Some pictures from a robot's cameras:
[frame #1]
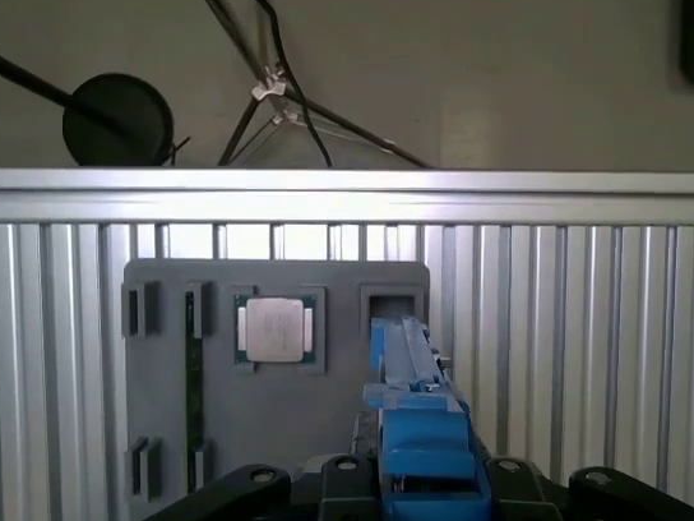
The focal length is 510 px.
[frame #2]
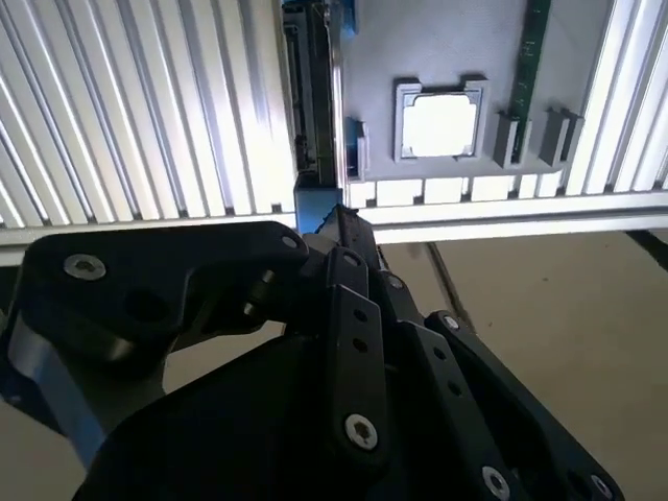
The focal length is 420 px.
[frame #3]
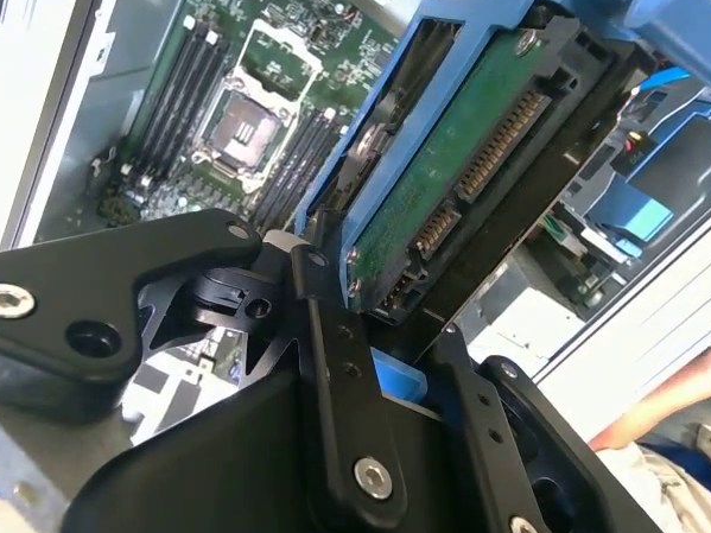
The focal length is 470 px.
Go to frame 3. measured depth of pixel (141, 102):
44 centimetres.
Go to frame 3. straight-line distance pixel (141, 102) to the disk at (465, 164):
43 centimetres.
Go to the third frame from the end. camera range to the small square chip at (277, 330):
33 centimetres.
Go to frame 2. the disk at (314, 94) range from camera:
15 centimetres.
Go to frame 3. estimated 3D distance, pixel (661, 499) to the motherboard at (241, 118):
94 centimetres.
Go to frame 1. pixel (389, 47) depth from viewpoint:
117 centimetres.
